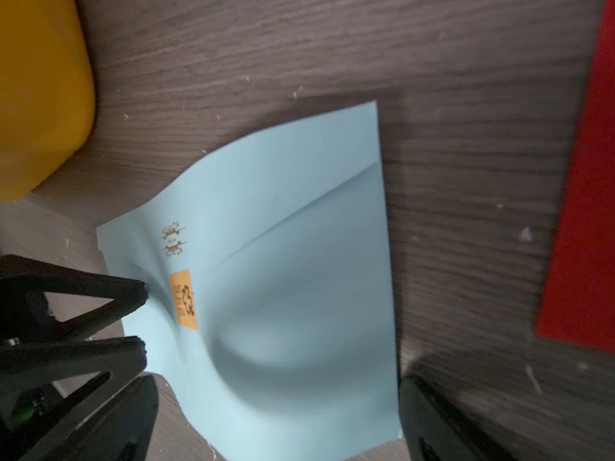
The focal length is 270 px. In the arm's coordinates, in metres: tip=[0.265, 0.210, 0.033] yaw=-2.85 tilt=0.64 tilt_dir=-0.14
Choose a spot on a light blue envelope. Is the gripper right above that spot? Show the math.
Light blue envelope: at (269, 219)
Where the gripper would land: (309, 364)
Error right in the picture: about -0.017 m
Error up in the picture: about 0.054 m
Picture right, in the arm's axes = (cos(yaw), sin(yaw)) = (cos(-2.85), sin(-2.85)) = (-0.958, -0.287)
Picture up, in the arm's axes = (-sin(yaw), cos(yaw)) = (0.287, -0.958)
Move = error right * picture right + error up * picture up = -0.017 * (-0.958, -0.287) + 0.054 * (0.287, -0.958) = (0.032, -0.047) m
Goal = tip + move = (0.265, 0.210) + (0.032, -0.047) = (0.297, 0.163) m
Length of the move = sqrt(0.032^2 + (-0.047)^2) = 0.057 m
Lined up (within 0.02 m)? 0.057 >= 0.02, so no
